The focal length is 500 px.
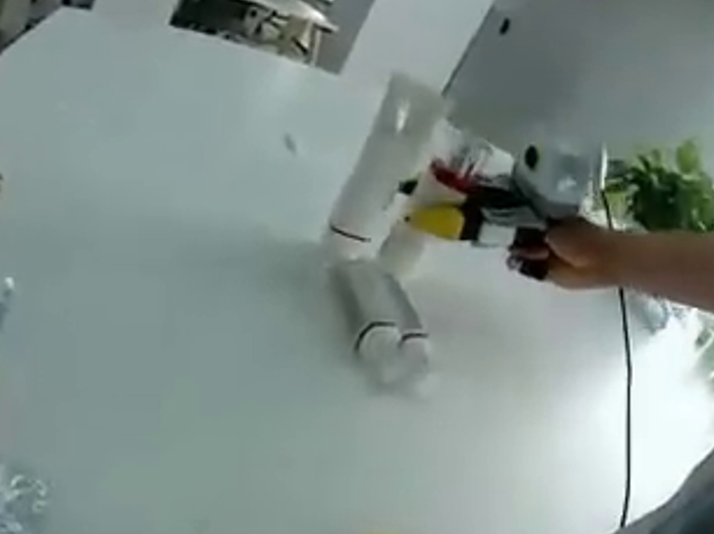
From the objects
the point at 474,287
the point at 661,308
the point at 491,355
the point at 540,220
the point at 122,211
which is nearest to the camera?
the point at 122,211

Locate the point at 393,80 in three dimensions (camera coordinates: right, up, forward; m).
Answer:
(0.034, 0.154, 0.388)

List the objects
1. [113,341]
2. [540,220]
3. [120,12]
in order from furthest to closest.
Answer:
[120,12] → [540,220] → [113,341]

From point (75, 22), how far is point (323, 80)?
1.847ft

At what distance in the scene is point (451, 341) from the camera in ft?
1.511

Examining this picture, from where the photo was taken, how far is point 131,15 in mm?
1908

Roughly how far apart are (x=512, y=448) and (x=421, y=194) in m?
0.232

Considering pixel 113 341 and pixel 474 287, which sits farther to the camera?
pixel 474 287

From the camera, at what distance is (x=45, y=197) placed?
0.349 meters

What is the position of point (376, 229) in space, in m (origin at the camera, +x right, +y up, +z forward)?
(0.019, 0.035, 0.465)

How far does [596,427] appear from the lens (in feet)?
1.579

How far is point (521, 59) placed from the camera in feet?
10.210

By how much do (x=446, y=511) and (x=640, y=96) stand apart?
113.92 inches

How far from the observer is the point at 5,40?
225.1 cm

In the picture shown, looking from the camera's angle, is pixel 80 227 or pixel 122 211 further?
pixel 122 211

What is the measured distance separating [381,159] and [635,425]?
459 mm

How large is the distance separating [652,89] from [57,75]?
9.456 ft

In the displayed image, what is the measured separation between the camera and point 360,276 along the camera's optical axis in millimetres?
425

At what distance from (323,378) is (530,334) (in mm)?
323

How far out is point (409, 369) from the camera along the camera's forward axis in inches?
14.70

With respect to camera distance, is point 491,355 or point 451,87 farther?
point 451,87

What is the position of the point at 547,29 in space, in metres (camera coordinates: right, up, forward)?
(1.362, 1.642, 2.951)

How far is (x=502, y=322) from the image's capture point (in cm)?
54.9
